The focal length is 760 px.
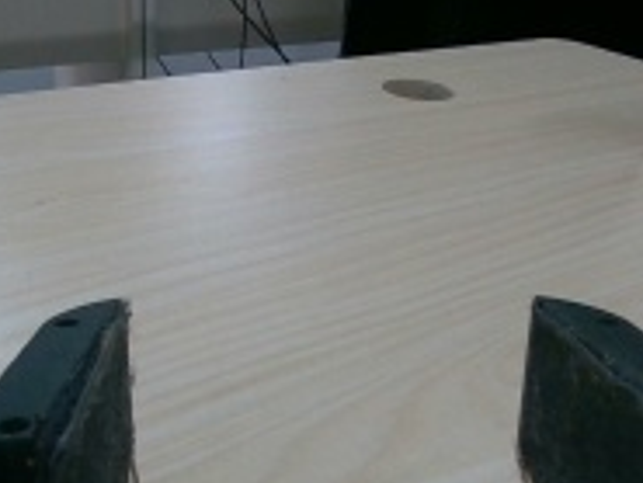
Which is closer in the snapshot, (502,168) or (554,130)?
(502,168)

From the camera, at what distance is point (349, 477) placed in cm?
19.6

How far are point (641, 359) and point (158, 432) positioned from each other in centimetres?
14.7

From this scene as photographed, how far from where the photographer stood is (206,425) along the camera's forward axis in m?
0.207

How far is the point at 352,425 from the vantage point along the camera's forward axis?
0.215m

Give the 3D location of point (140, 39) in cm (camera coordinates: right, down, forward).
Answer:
(-39.3, -43.4, 164.6)

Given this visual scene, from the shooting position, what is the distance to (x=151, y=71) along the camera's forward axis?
1.689 m

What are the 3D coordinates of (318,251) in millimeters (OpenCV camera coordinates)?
(-2, 5, 304)

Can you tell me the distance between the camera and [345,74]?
1.787 ft

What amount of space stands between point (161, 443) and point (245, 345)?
0.052m

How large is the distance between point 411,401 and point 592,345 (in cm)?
14.4

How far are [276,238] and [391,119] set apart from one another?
176 millimetres

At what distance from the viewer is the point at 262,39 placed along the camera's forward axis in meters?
1.776

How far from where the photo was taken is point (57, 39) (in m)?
1.547

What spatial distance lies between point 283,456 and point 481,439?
0.059m

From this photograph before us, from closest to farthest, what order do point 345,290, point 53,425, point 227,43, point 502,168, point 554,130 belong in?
point 53,425, point 345,290, point 502,168, point 554,130, point 227,43

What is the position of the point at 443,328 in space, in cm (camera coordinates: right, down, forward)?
(4.2, 3.1, 26.7)

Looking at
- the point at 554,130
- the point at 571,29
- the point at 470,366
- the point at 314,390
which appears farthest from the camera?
the point at 571,29

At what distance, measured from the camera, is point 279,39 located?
6.006 ft

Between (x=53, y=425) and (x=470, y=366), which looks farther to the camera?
(x=470, y=366)

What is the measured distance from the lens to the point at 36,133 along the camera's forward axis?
15.01 inches

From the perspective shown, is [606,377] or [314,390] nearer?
[606,377]

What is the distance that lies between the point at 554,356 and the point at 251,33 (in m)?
1.744
